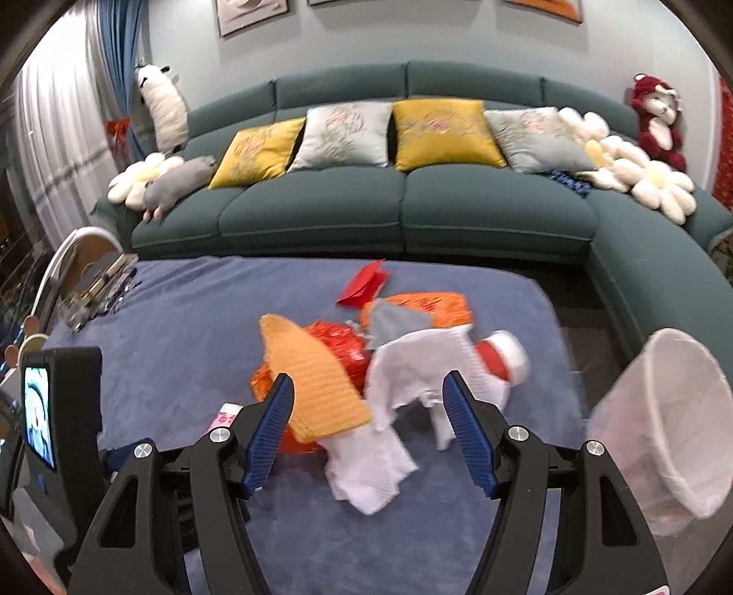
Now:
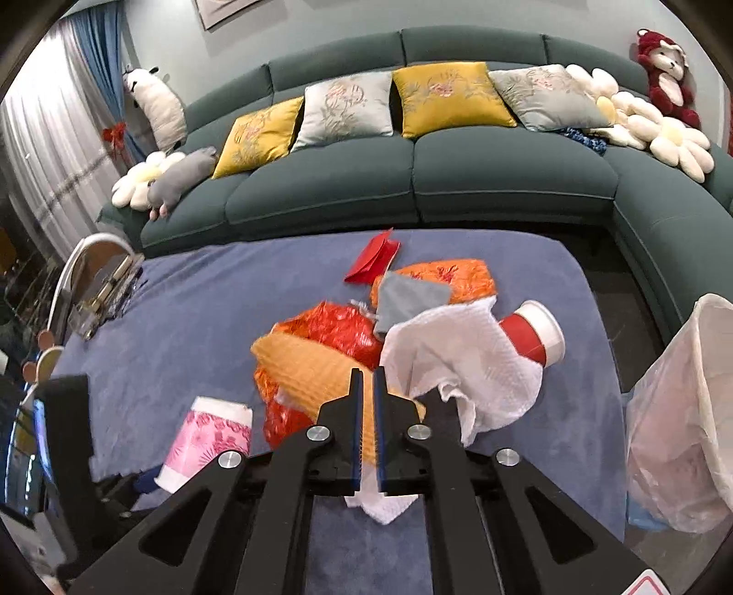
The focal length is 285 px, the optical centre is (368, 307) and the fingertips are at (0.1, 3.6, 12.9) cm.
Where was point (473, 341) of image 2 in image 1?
[448, 360]
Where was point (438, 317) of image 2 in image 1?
[421, 340]
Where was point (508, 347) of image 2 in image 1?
[478, 366]
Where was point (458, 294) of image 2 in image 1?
[439, 322]
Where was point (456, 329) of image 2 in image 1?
[435, 350]
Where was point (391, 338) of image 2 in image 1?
[378, 354]
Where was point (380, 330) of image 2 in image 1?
[370, 348]
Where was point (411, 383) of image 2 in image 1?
[393, 394]
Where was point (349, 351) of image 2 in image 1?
[342, 363]
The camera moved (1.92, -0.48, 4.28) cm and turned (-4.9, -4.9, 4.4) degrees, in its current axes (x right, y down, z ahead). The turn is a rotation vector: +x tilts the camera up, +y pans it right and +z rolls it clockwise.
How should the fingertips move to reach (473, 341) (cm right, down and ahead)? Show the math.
In image 1: (448, 360)
Lens distortion: small
Corrected for the turn = (448, 360) rotated by (4.9, 4.9, -4.4) degrees = (477, 329)
Parallax in y = 329 − 341 = -12 px
Pixels from centre = 329 − 307 = 22 px
Depth = (focal length × move down − pixels from centre × move ahead) / parallax = (285 × (-0.48) − 22 × 4.28) / (-12) = (-136.8 − 94.16) / (-12) = -230.96 / (-12) = 19.2 cm
Right of the camera ≈ 7.4 cm
Down from the camera ≈ 2.5 cm
From the fingertips = (right, down, depth) − fingertips = (7.4, 2.5, 19.2) − (0.1, 3.6, 12.9) = (7.3, -1.1, 6.3) cm
Would closing now pinch that exact spot? no
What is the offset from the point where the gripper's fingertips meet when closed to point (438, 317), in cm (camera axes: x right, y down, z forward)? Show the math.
In image 1: (421, 340)
Lens distortion: too large to triangulate
Estimated depth ≈ 20.6 cm
Right of the camera ≈ 5.2 cm
Down from the camera ≈ 0.8 cm
From the fingertips = (right, down, depth) − fingertips = (5.2, 0.8, 20.6) − (0.1, 3.6, 12.9) = (5.1, -2.8, 7.7) cm
Would closing now pinch that exact spot? no
